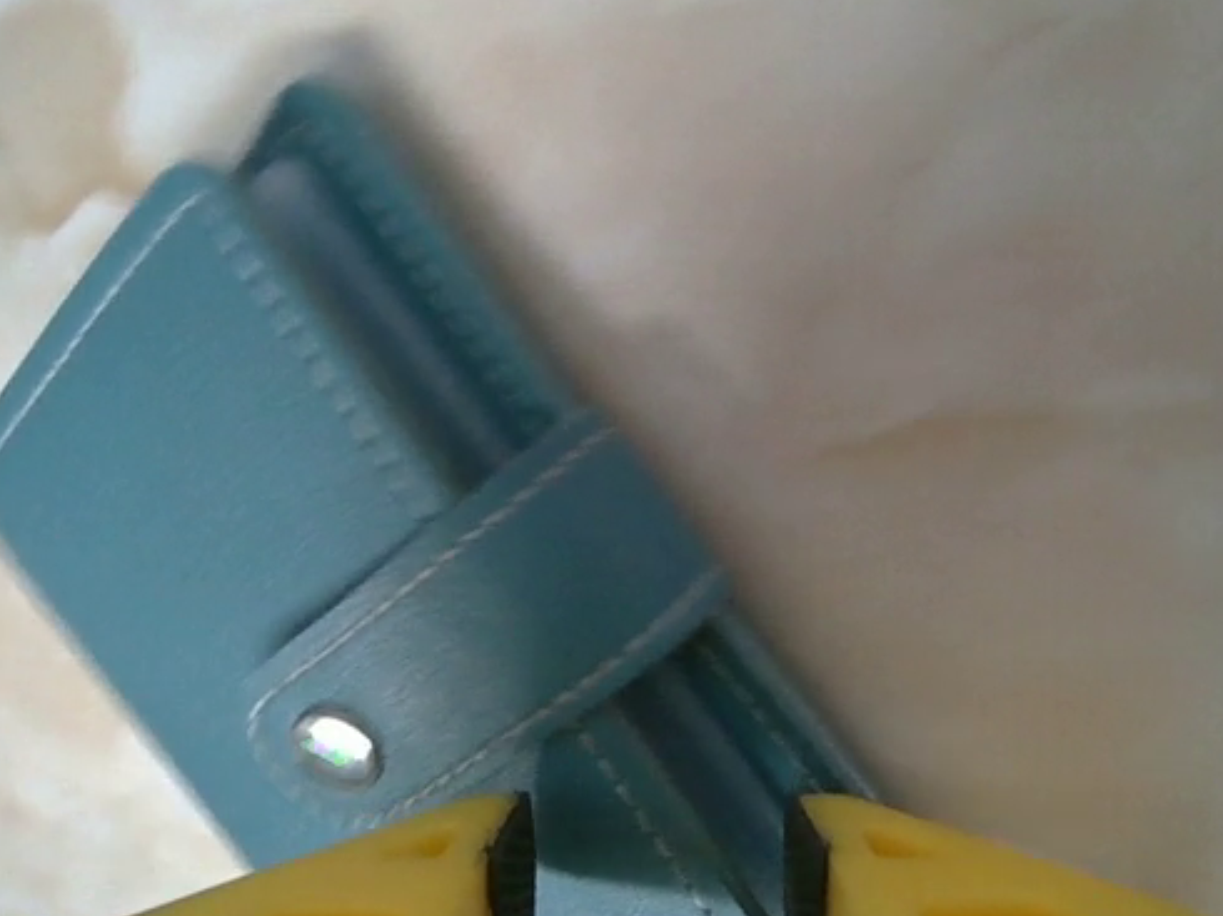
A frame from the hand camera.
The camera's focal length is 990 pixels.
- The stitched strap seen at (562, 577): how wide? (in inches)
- 0.8 in
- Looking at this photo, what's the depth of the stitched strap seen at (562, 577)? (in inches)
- 3.4 in
